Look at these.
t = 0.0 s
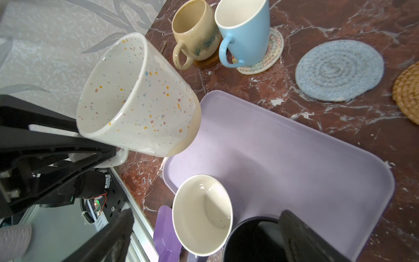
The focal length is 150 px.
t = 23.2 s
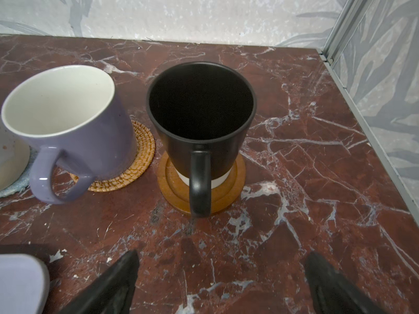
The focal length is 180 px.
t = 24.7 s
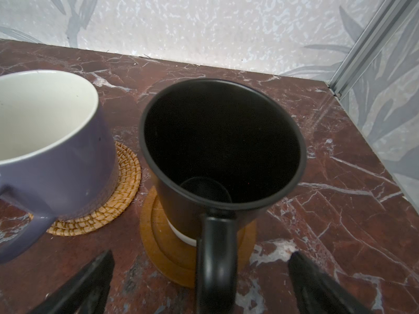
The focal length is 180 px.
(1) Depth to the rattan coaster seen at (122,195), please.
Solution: 173 mm
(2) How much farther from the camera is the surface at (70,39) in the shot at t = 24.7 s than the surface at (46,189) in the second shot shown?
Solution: 222 mm
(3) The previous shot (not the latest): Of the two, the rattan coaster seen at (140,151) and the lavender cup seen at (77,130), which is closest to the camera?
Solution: The lavender cup
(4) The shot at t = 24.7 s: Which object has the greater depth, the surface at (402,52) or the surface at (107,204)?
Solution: The surface at (402,52)
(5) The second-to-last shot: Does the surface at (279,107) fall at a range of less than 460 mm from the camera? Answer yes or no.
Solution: Yes
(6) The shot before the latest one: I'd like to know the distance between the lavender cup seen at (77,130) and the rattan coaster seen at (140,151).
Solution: 97 mm
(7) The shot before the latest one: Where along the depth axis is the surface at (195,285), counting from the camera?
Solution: 171 mm
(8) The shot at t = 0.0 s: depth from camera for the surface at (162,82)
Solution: 113 mm
